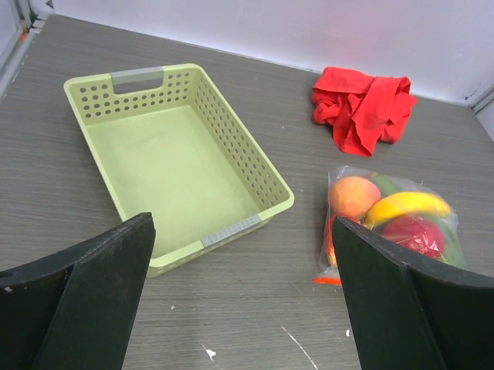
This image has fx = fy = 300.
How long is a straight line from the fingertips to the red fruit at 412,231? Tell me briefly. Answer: Estimated at 34.8 cm.
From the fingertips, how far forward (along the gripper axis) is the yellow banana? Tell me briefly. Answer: The yellow banana is 18.1 cm ahead.
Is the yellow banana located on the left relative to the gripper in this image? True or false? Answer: False
